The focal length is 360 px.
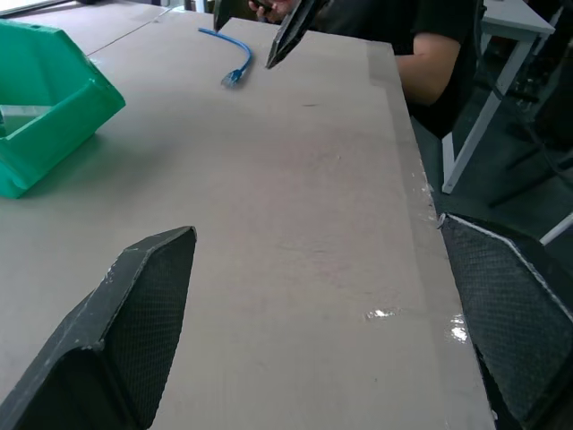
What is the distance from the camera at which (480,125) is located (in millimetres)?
1164

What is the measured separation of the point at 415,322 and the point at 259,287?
0.284ft

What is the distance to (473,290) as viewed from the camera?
0.273ft

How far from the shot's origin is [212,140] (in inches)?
12.23

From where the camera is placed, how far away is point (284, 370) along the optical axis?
16.3 cm

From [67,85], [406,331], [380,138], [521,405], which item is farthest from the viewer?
[380,138]

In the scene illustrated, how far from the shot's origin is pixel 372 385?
161 mm

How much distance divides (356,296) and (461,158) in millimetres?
1247

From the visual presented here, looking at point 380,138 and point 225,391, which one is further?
point 380,138

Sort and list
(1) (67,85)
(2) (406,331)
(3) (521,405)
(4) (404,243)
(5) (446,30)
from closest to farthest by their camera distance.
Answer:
(3) (521,405) < (2) (406,331) < (4) (404,243) < (1) (67,85) < (5) (446,30)

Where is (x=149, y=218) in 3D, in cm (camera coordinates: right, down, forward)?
(-8.8, 0.1, 22.9)

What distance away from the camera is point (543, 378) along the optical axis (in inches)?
2.44

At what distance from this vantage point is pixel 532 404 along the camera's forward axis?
0.064 metres

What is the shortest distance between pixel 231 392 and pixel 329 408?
43 millimetres

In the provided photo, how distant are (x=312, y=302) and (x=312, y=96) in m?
0.278

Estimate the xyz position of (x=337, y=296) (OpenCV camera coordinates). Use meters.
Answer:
(0.028, 0.045, 0.198)

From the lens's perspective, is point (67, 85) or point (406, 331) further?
point (67, 85)

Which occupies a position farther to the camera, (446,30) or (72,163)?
(446,30)

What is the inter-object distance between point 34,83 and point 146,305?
1.012 feet

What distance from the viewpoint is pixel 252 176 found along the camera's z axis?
0.275 metres

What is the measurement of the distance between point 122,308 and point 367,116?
1.180ft

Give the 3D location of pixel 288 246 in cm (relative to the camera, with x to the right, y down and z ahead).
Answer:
(0.1, 1.9, 22.3)

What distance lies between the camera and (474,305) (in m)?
0.083
